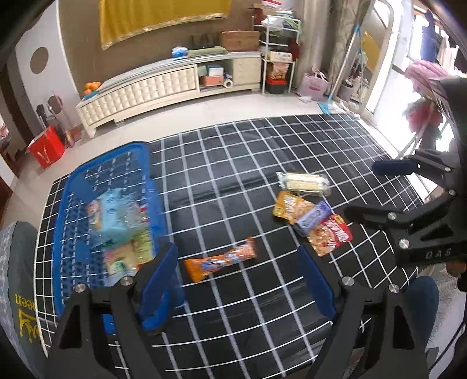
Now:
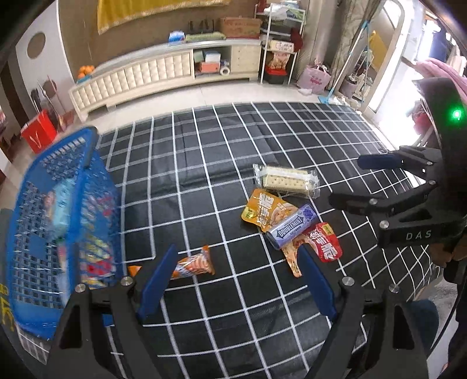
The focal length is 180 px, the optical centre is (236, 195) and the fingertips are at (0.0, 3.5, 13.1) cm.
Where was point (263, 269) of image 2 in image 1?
[294, 252]
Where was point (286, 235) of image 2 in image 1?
[309, 225]
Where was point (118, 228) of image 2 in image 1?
[165, 230]
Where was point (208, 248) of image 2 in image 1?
[252, 239]
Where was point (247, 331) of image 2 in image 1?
[287, 304]
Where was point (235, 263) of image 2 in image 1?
[273, 249]
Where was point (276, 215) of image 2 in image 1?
[299, 211]
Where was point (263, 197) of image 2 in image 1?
[288, 197]
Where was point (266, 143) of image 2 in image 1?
[283, 153]
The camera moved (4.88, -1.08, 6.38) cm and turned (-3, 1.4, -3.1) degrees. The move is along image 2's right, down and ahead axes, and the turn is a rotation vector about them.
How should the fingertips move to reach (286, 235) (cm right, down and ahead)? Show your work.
Same point in image 1: (309, 225)
Lens distortion: too large to triangulate
Estimated depth ≈ 22.1 cm
Right of the camera ≈ 6.4 cm
Down from the camera ≈ 5.2 cm
From the fingertips = (right, down, depth) - fingertips = (6.4, 5.2, 22.1) - (0.0, 3.5, 13.1) = (6.4, 1.7, 9.0) cm
Between the fingers? no
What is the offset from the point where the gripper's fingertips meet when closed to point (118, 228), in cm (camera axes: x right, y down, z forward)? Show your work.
Same point in image 1: (165, 230)
Lens distortion: too large to triangulate
Estimated depth ≈ 22.6 cm
Right of the camera ≈ -18.0 cm
Down from the camera ≈ 5.0 cm
From the fingertips = (right, down, depth) - fingertips = (-18.0, 5.0, 22.6) - (0.0, 3.5, 13.1) = (-18.0, 1.5, 9.5) cm
Between the fingers? no
